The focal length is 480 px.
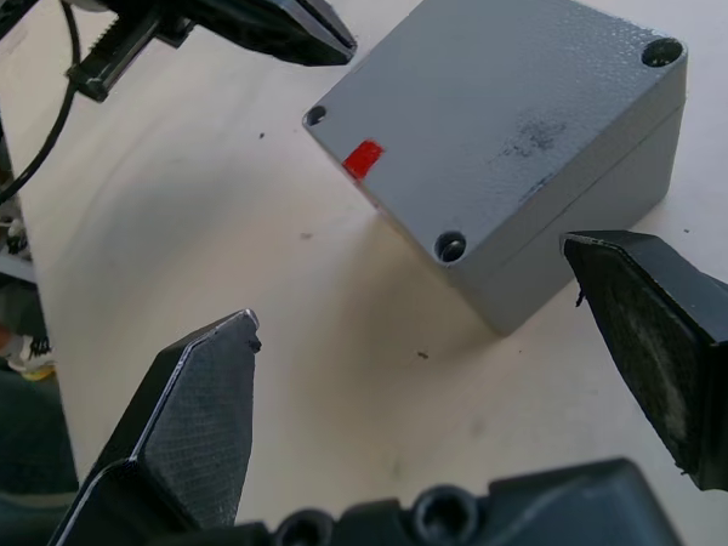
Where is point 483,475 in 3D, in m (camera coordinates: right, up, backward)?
(0.037, -0.062, -0.146)

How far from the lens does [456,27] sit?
0.469 ft

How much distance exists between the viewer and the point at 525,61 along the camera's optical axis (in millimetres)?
126

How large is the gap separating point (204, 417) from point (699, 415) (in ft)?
0.245

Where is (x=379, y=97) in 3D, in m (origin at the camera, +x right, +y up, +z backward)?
(0.005, 0.054, -0.145)

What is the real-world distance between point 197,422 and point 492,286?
8.3cm

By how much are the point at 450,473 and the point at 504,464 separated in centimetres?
1.8

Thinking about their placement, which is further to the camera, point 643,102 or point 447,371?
point 447,371

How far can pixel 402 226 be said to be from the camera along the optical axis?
0.122 meters

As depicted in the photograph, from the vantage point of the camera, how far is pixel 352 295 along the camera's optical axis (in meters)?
0.194

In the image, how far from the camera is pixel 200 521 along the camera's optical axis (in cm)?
7.1

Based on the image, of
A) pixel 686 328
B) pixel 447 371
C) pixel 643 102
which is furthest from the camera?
pixel 447 371

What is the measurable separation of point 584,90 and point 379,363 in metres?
0.111

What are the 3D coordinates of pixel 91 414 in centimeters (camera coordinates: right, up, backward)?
(-14.0, -7.3, -24.4)

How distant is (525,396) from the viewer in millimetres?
149

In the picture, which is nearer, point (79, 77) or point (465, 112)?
point (465, 112)

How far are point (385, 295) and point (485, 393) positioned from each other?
5.4cm

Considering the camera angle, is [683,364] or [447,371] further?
[447,371]

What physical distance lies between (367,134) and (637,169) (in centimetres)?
7.7

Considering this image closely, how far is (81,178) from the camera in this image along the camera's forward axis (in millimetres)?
344

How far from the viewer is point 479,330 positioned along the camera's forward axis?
0.164 meters

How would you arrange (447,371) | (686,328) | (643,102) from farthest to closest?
(447,371)
(643,102)
(686,328)

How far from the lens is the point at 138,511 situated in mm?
66
